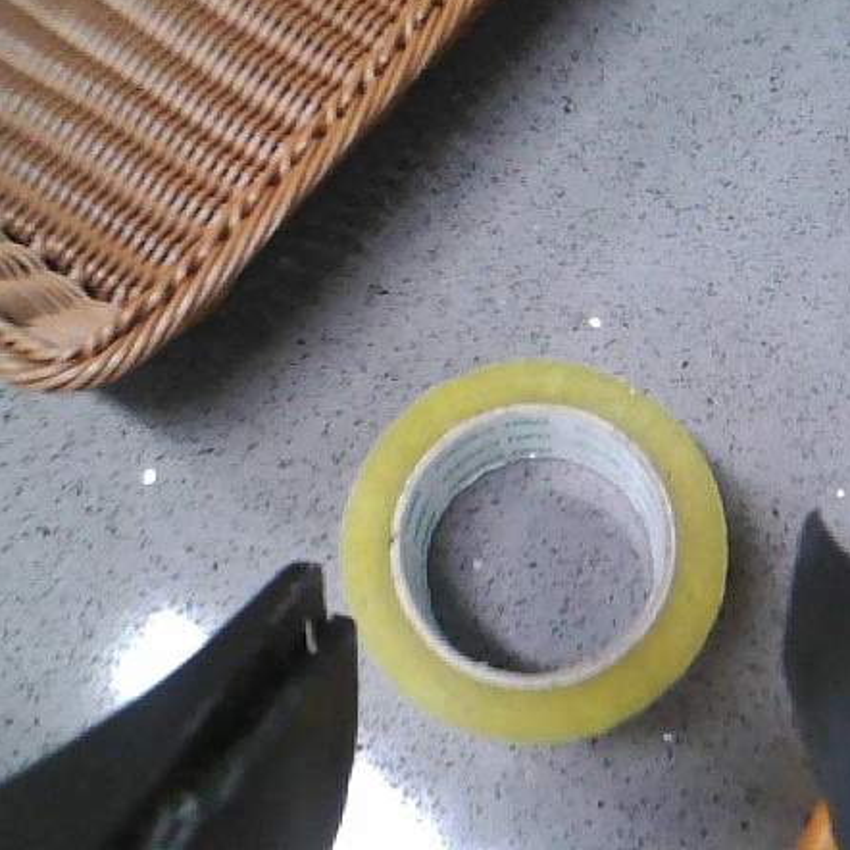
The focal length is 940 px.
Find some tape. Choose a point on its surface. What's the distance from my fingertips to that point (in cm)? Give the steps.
Where the fingertips would meet: pixel (570, 626), depth ~ 11.7 cm
Tape: pixel (541, 408), depth ~ 28.9 cm
Ahead = object depth - fingertip depth = 28.9 - 11.7 = 17.2 cm
Right of the fingertips ~ -0.4 cm
Down from the fingertips ~ -1.9 cm
Total distance = sqrt(ahead**2 + right**2 + down**2) = sqrt(17.2**2 + (-0.4)**2 + (-1.9)**2) = 17.3 cm
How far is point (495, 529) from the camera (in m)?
0.323
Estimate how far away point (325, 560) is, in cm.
32.0
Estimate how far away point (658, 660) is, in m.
0.259
